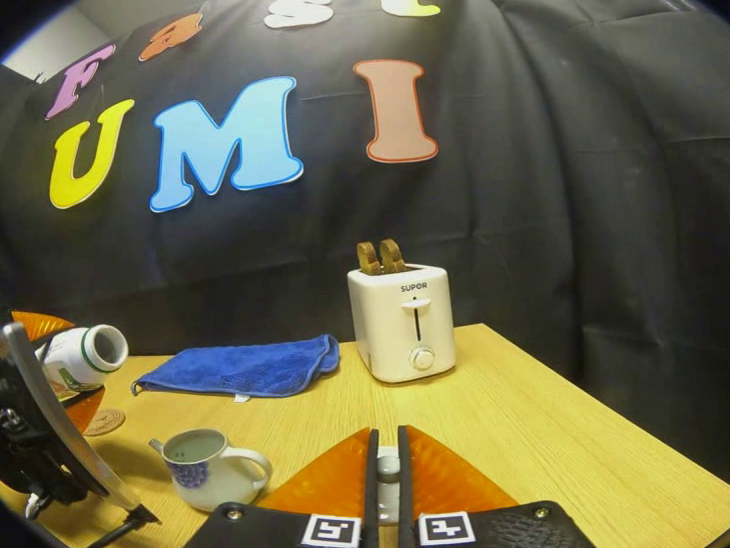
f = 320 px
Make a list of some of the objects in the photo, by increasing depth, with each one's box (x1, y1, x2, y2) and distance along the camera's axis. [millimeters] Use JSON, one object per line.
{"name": "white mug", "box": [149, 429, 273, 511], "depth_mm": 173}
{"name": "white toaster", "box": [348, 264, 455, 383], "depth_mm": 425}
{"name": "blue cloth", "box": [132, 334, 340, 397], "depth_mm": 466}
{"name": "blue letter M", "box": [150, 76, 304, 212], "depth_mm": 573}

